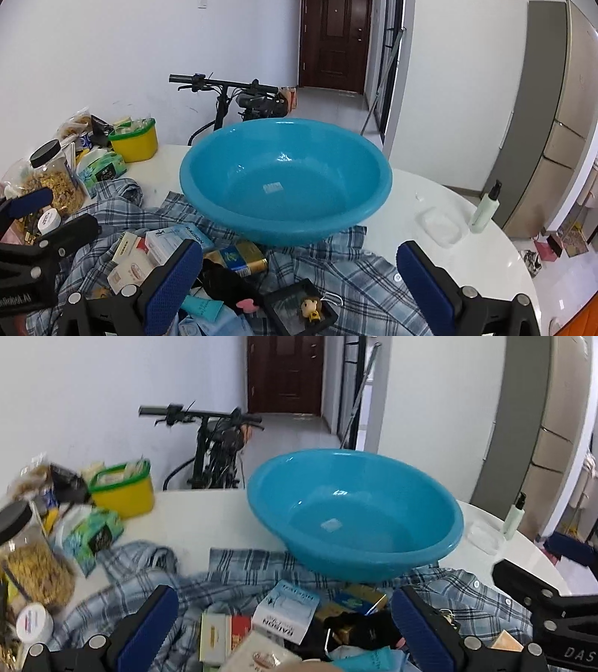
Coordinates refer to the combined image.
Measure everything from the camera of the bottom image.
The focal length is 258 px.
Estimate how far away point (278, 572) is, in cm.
35.8
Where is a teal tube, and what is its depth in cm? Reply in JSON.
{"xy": [363, 660], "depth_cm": 20.7}
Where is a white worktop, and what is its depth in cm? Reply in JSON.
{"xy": [202, 515], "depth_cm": 47.3}
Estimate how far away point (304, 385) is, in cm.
366.2
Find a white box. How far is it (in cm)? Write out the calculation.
Position in the image: (286, 610)
Endpoints: (261, 601), (311, 622)
Apparent size = √((311 − 261)² + (622 − 601)²) = 54 px
Physical size ≈ 5.4 cm
Depth = focal length × physical size / apparent size = 258 × 5.4 / 54 = 25.8 cm
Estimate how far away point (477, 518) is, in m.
0.48
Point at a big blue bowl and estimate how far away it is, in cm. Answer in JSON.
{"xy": [353, 515], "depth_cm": 47.6}
